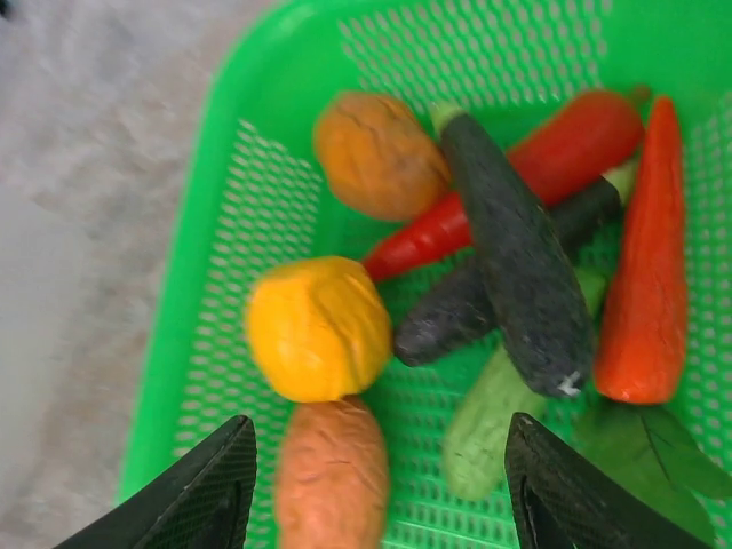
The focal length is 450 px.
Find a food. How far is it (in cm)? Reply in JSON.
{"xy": [332, 496], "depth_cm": 20.5}
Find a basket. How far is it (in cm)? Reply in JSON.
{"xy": [260, 211], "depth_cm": 25.6}
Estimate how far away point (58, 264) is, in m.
0.415
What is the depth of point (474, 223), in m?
0.201
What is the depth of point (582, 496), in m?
0.061
